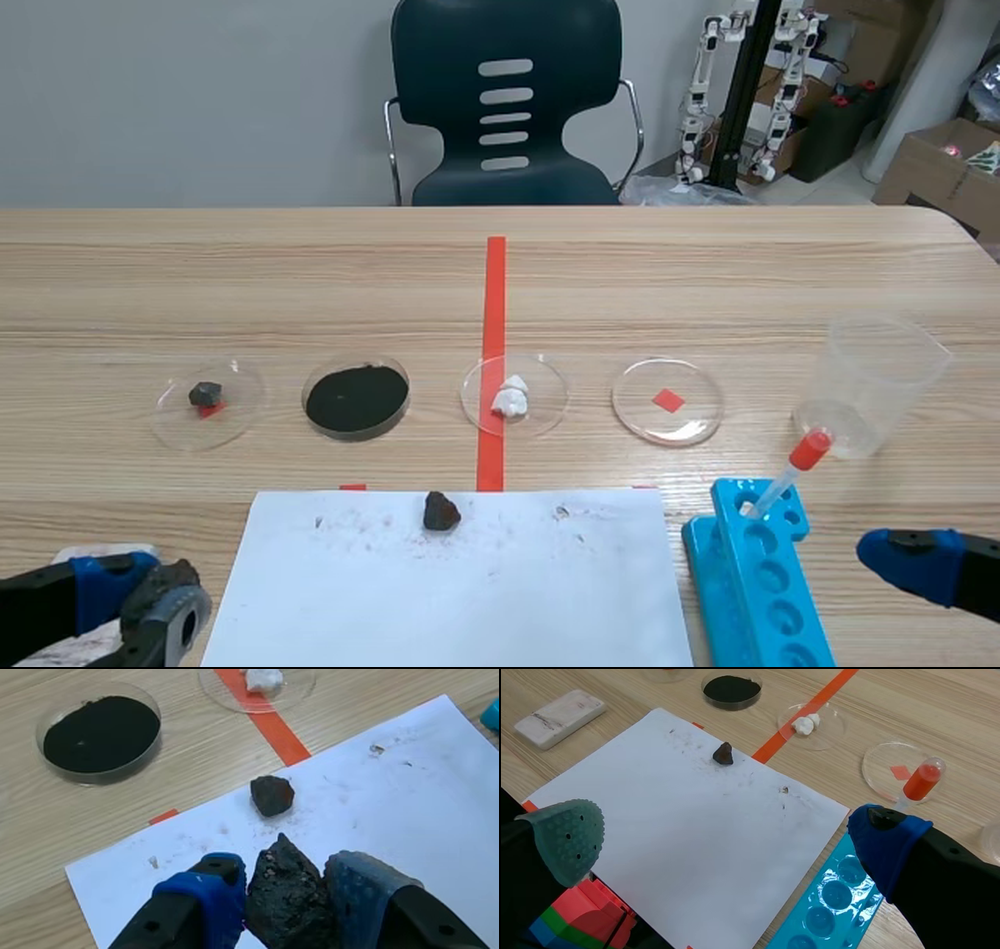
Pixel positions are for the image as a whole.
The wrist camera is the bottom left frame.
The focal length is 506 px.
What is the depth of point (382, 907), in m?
0.11
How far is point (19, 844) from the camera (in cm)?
31.8
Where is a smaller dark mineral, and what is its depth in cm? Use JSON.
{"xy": [271, 793], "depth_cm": 31.6}
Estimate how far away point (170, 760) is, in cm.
34.8
